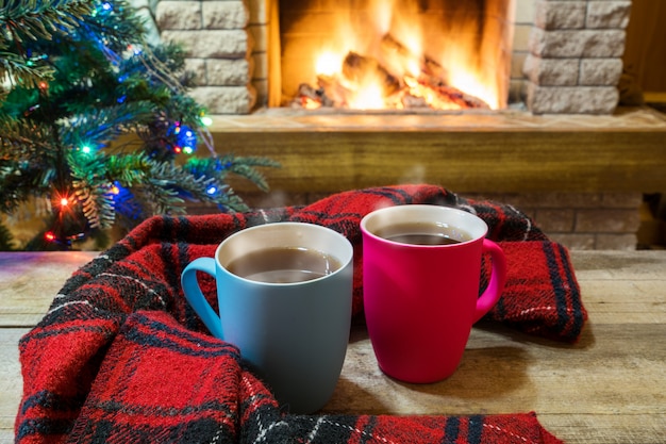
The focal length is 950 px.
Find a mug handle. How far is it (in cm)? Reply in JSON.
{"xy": [495, 279], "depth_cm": 66.8}
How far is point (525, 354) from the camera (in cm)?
68.4
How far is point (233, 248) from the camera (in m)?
0.633
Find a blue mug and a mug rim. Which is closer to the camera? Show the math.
Blue mug: at (281, 306), depth ≈ 57.6 cm
Mug rim: at (288, 224), depth ≈ 65.4 cm
Comparison: 57.6 < 65.4
Closer: blue mug
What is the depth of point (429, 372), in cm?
64.2
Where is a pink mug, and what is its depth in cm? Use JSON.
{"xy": [425, 288], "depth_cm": 61.8}
